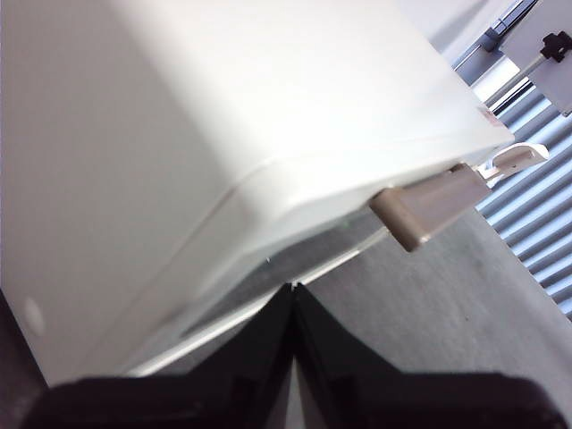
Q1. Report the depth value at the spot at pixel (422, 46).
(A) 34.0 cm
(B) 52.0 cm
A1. (A) 34.0 cm

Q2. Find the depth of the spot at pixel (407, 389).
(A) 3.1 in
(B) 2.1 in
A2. (B) 2.1 in

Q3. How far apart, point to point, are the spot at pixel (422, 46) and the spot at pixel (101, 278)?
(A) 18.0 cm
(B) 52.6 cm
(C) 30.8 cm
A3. (C) 30.8 cm

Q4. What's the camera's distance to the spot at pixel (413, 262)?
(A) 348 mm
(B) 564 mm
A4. (B) 564 mm

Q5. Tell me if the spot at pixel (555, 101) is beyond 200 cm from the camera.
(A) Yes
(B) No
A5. (B) No

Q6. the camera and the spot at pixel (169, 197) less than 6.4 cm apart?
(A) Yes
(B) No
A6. (B) No

